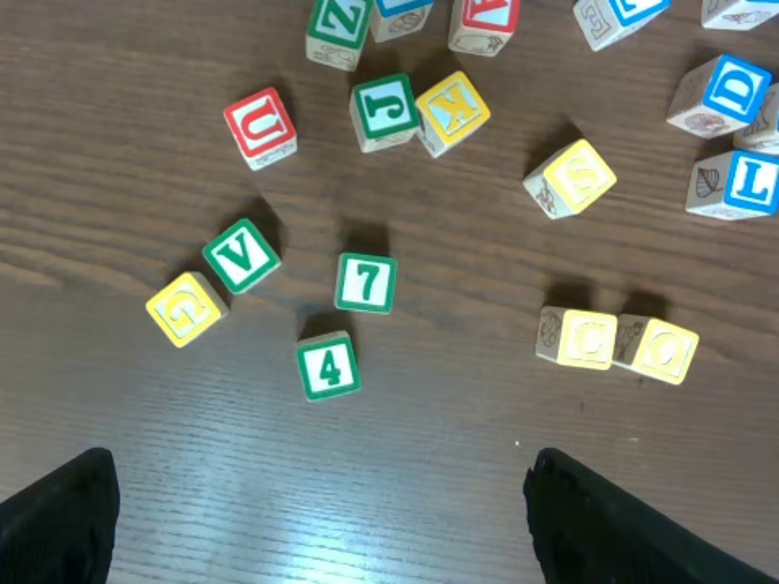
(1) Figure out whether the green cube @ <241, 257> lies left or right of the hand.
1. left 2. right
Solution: 1.
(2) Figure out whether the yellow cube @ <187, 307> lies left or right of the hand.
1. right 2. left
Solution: 2.
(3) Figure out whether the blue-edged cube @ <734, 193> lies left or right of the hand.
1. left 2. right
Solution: 2.
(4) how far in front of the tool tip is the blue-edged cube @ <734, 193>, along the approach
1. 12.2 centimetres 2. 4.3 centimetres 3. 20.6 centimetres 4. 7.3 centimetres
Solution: 3.
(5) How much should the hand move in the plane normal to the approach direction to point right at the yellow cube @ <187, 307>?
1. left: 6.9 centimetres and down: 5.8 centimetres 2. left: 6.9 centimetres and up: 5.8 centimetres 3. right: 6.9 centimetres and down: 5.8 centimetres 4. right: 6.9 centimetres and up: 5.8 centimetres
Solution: 1.
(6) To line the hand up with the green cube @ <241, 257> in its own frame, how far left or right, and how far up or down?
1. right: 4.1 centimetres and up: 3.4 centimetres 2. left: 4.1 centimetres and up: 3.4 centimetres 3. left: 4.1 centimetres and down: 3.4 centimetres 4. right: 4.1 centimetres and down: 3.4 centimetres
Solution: 3.
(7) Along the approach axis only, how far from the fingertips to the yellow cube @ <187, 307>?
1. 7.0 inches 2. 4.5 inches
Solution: 1.
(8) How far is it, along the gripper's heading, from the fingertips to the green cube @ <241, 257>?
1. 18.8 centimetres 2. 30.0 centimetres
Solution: 1.
